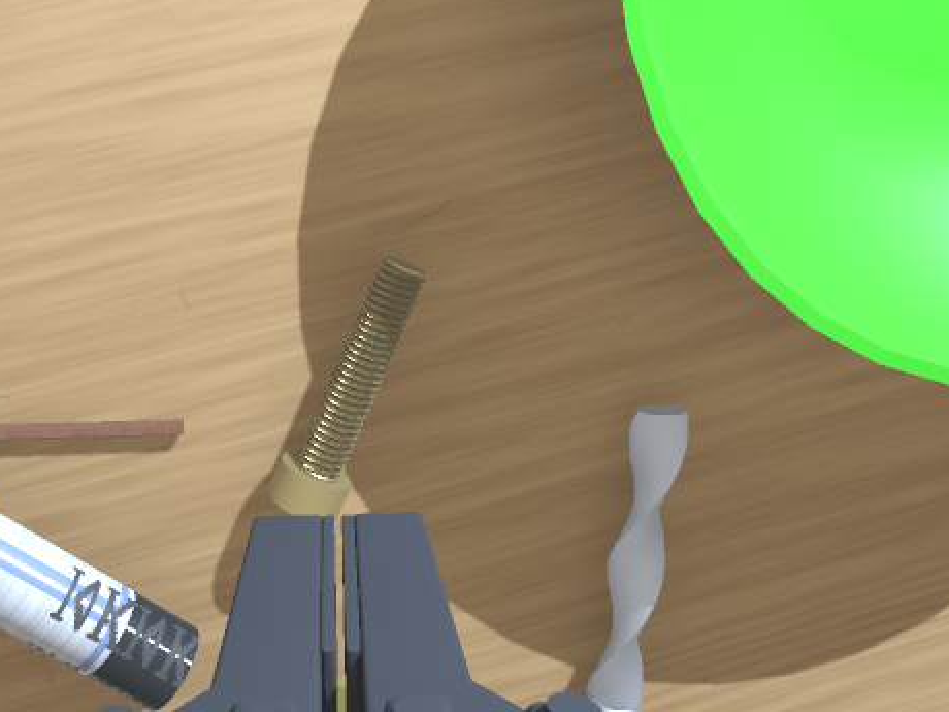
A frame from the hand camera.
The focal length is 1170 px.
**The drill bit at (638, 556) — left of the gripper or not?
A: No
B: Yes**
A: No

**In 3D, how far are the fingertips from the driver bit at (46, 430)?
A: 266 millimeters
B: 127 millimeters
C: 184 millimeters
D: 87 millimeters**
D: 87 millimeters

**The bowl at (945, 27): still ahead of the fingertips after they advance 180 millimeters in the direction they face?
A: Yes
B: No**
B: No

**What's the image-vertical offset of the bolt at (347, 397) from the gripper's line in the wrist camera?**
3 millimeters up.

